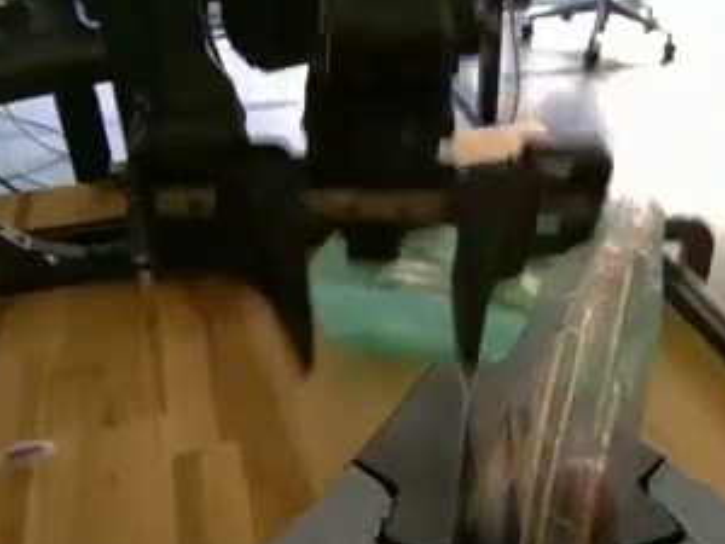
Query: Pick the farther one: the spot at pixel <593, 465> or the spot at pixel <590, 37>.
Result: spot at pixel <590, 37>
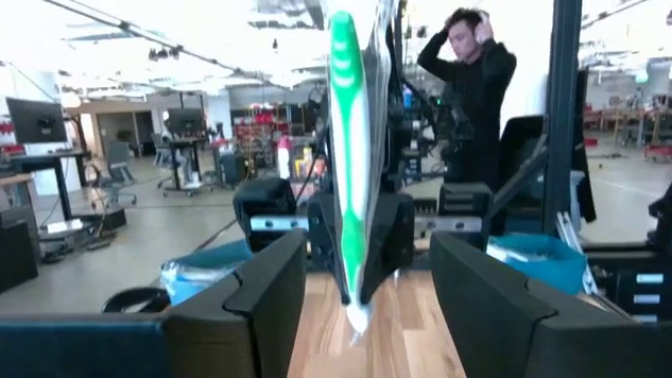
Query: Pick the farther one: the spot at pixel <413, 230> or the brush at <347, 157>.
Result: spot at pixel <413, 230>
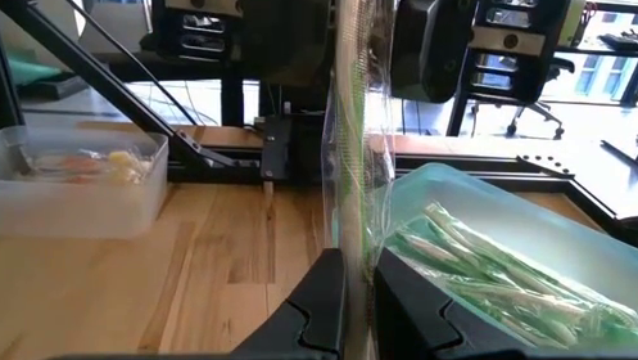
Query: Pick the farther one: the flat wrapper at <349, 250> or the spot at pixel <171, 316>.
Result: spot at pixel <171, 316>
